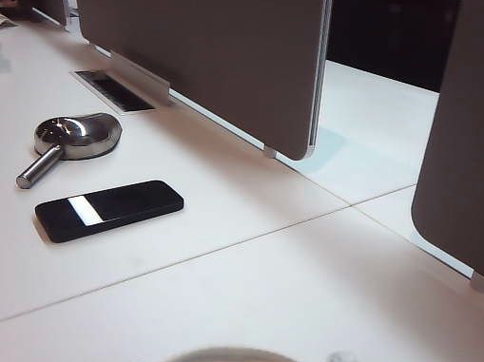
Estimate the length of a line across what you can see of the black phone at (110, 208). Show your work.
Actual size ≈ 16.2 cm
Opposite edges: (43, 225), (175, 192)
Apparent size = sqrt((175 - 43)^2 + (225 - 192)^2) = 136 px
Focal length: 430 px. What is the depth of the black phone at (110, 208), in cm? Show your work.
Distance from the camera = focal length * actual size / apparent size = 430 * 16.2 / 136 = 51.2 cm
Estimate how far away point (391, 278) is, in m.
0.48
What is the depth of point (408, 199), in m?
0.65
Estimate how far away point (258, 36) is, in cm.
67.0
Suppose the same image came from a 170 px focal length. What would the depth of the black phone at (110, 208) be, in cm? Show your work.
Distance from the camera = focal length * actual size / apparent size = 170 * 16.2 / 136 = 20.2 cm
